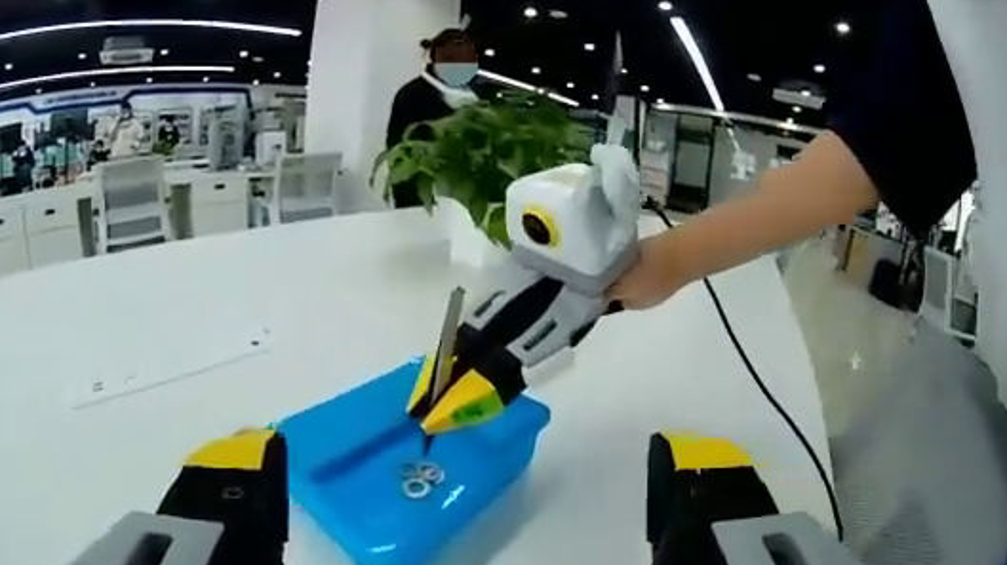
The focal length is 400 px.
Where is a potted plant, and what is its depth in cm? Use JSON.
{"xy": [463, 158], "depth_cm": 66.1}
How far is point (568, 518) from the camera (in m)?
0.224
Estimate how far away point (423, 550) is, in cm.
18.0
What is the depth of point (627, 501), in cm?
23.6
